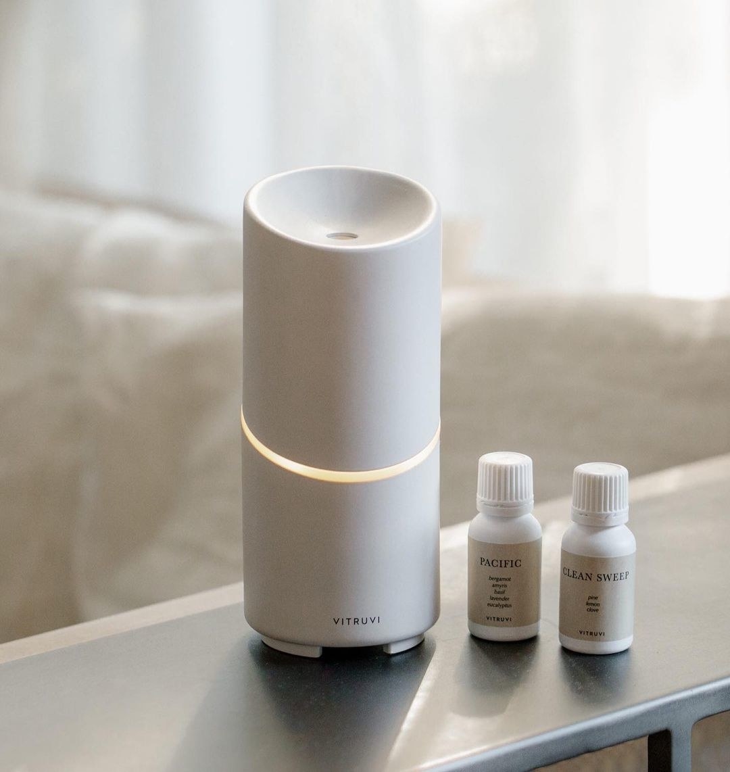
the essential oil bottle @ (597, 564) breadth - 2.9 cm.
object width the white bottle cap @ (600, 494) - 2.1 cm.
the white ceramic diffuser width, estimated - 7.5 cm.
